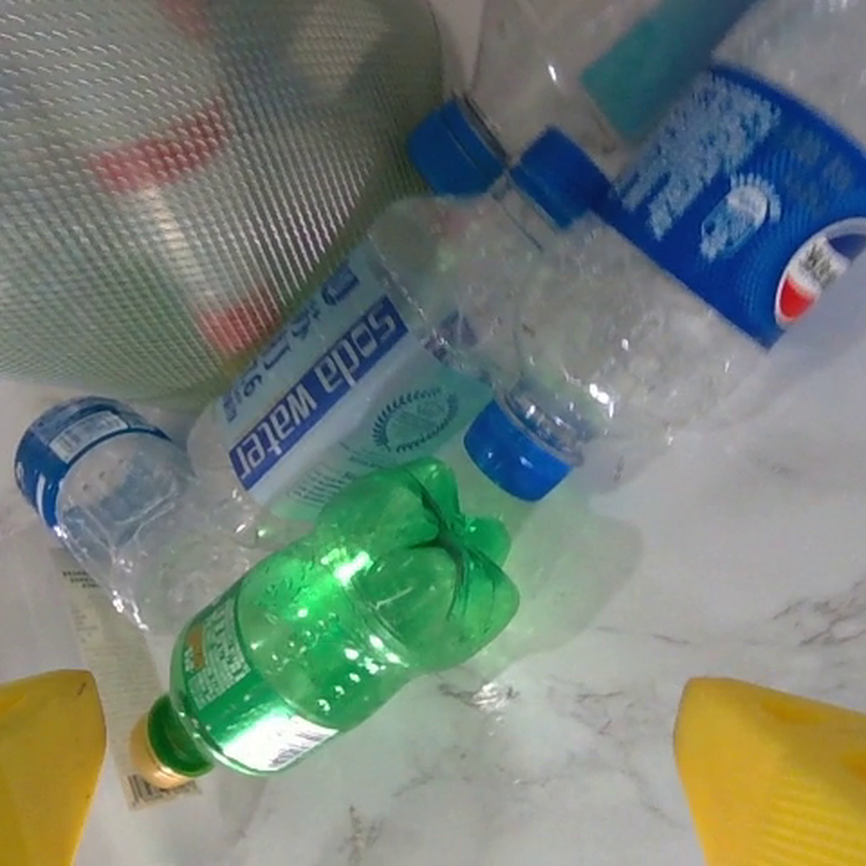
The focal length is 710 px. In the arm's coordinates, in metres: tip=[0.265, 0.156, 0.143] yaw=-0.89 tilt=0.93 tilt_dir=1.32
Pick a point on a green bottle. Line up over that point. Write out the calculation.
Green bottle: at (332, 632)
Where the gripper would land: (689, 674)
Offset right in the picture ≈ -0.079 m
Offset up in the picture ≈ 0.011 m
Picture right, in the arm's axes = (cos(yaw), sin(yaw)) = (cos(-0.89), sin(-0.89)) = (0.629, -0.777)
Picture up, in the arm's axes = (-sin(yaw), cos(yaw)) = (0.777, 0.629)
Move = offset right · picture right + offset up · picture up = -0.079 · (0.629, -0.777) + 0.011 · (0.777, 0.629) = (-0.041, 0.068) m
Target = tip + move = (0.265, 0.156) + (-0.041, 0.068) = (0.224, 0.224) m
Length of the move = √((-0.041)² + 0.068²) = 0.079 m
Lined up already (within 0.02 m)? 0.079 ≥ 0.02, so no
